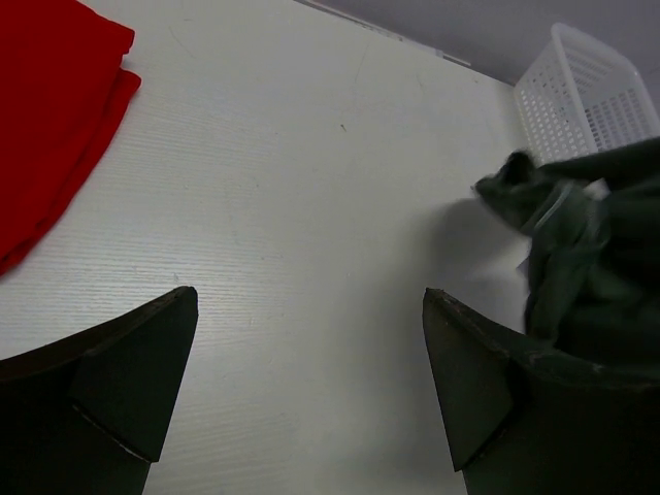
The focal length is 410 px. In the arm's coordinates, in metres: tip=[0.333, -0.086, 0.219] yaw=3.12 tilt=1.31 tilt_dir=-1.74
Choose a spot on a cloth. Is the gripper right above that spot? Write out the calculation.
Cloth: at (67, 92)
Going straight down, the gripper lands at: (186, 359)
Offset right in the picture ≈ -0.121 m
Offset up in the picture ≈ 0.185 m
Picture right, in the arm's axes = (cos(yaw), sin(yaw)) = (cos(3.12), sin(3.12)) = (-1.000, 0.022)
Picture up, in the arm's axes = (-sin(yaw), cos(yaw)) = (-0.022, -1.000)
Move = offset right · picture right + offset up · picture up = -0.121 · (-1.000, 0.022) + 0.185 · (-0.022, -1.000) = (0.117, -0.188) m
Target = tip + move = (0.333, -0.086) + (0.117, -0.188) = (0.450, -0.274) m
Distance to move = √(0.117² + (-0.188)²) = 0.221 m
Lined up (within 0.02 m)? 0.221 ≥ 0.02, so no
